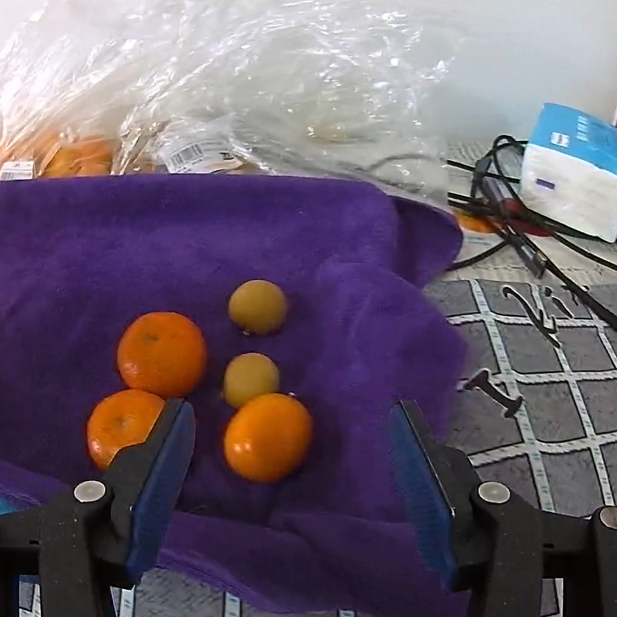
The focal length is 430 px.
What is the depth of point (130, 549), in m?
0.06
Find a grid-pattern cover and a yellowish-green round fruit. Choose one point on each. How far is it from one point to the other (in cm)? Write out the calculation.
Grid-pattern cover: pixel (563, 417), depth ≈ 17.3 cm
Yellowish-green round fruit: pixel (257, 304), depth ≈ 20.5 cm
Difference across the image ≈ 15.8 cm
Depth difference = 20.5 - 17.3 = 3.2 cm
Distance = √(difference across the image² + depth difference²) = √(15.8² + 3.2²) = 16.1 cm
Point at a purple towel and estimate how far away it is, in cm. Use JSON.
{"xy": [56, 263], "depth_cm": 26.1}
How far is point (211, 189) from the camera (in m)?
0.27
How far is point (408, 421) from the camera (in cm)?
9.6
